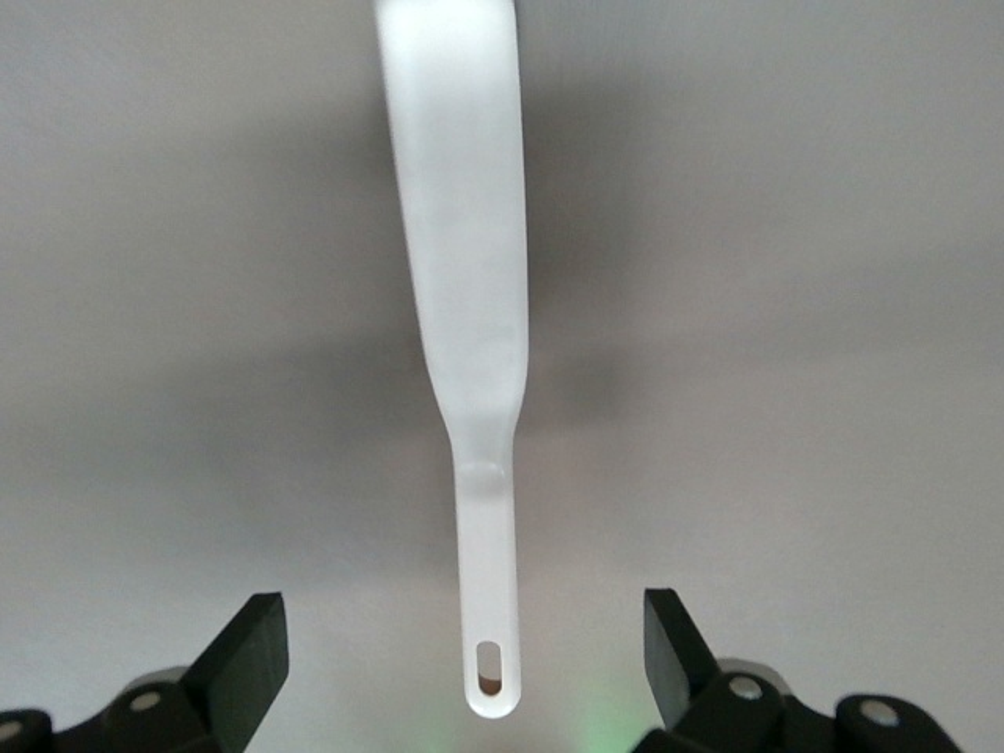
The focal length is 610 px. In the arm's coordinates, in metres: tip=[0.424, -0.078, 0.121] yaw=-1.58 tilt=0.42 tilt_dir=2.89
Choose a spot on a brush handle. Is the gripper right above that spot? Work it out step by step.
Brush handle: pixel (468, 314)
Where the gripper would land: (497, 424)
Error right in the picture: about -0.009 m
Error up in the picture: about 0.046 m
Picture right, in the arm's axes = (cos(yaw), sin(yaw)) = (cos(-1.58), sin(-1.58)) = (-0.009, -1.000)
Picture up, in the arm's axes = (-sin(yaw), cos(yaw)) = (1.000, -0.009)
Move = error right * picture right + error up * picture up = -0.009 * (-0.009, -1.000) + 0.046 * (1.000, -0.009) = (0.046, 0.009) m
Target = tip + move = (0.424, -0.078) + (0.046, 0.009) = (0.470, -0.069) m
Distance to move = sqrt(0.046^2 + 0.009^2) = 0.047 m
Lined up (within 0.02 m)? 0.047 >= 0.02, so no
